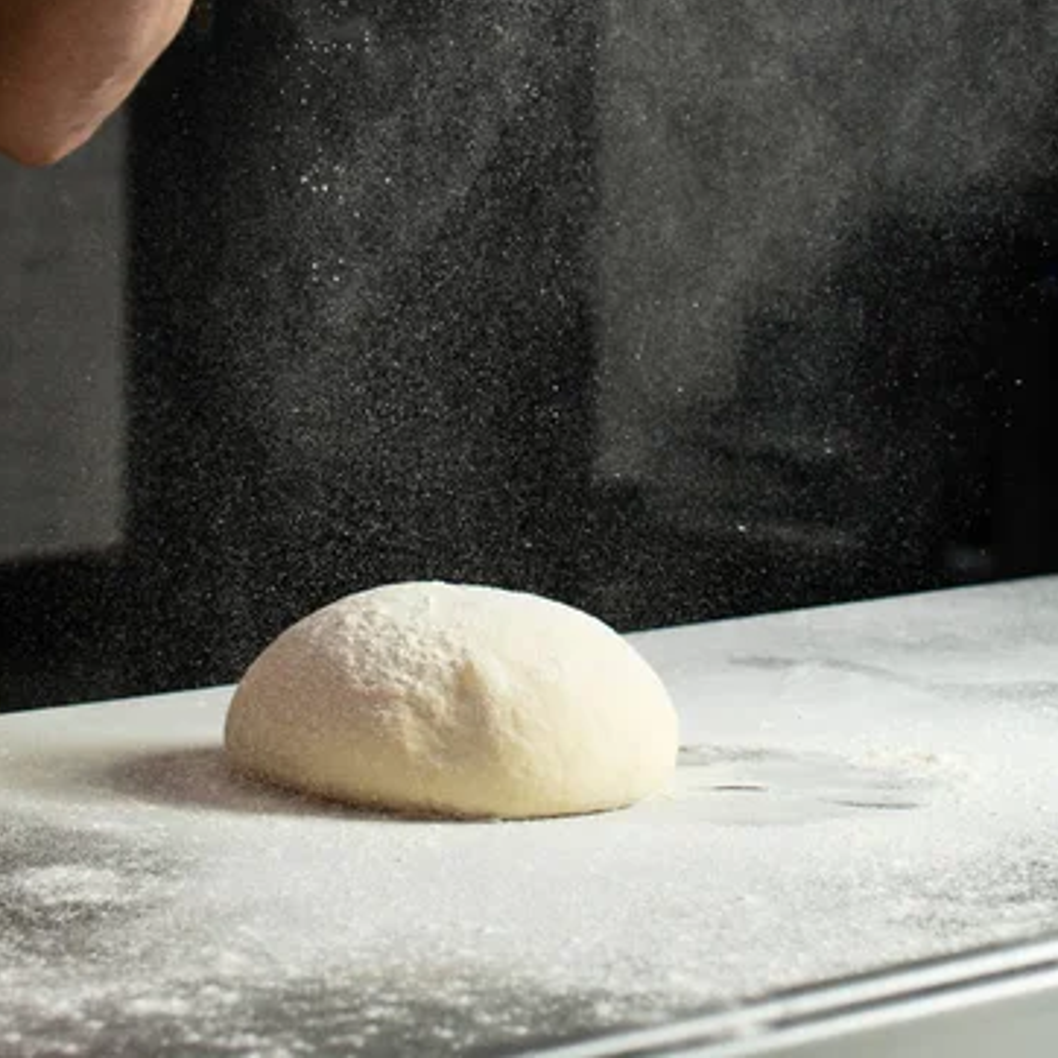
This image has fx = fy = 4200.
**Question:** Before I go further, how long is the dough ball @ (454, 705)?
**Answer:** approximately 16 cm

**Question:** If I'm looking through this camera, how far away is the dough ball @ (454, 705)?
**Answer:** approximately 155 cm

